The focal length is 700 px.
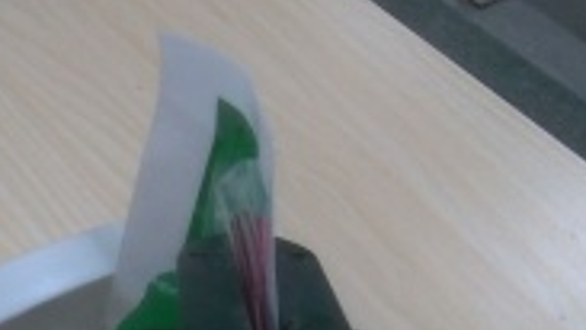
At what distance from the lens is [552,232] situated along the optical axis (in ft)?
1.366

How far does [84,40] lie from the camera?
439 mm

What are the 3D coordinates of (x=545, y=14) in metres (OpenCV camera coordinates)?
(0.587, -0.350, 1.828)

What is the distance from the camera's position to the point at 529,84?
162.3 cm

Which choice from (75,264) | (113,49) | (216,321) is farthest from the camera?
(113,49)

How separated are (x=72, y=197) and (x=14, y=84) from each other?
0.305ft

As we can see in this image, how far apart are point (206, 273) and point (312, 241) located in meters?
0.278

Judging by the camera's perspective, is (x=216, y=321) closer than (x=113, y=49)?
Yes

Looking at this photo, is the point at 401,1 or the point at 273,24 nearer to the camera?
the point at 273,24

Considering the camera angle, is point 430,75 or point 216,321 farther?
point 430,75

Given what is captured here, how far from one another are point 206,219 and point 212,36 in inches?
14.65

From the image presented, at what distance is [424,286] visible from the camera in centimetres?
36.7

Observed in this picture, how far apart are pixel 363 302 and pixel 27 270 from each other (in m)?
0.251

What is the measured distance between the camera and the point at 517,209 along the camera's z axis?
0.422m

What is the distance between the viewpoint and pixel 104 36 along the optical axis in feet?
1.457

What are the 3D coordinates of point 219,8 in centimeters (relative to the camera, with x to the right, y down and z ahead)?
(-5.2, -10.7, 49.0)

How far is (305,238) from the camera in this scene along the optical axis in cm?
37.0

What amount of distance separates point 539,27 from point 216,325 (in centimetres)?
182.7

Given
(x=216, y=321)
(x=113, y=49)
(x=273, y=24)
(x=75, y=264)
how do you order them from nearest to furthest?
1. (x=216, y=321)
2. (x=75, y=264)
3. (x=113, y=49)
4. (x=273, y=24)

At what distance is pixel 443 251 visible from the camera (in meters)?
0.387

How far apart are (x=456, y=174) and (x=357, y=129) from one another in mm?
63

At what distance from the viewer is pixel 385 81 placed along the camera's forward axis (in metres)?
0.476

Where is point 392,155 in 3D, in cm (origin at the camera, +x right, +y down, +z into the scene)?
(5.6, -0.4, 43.0)
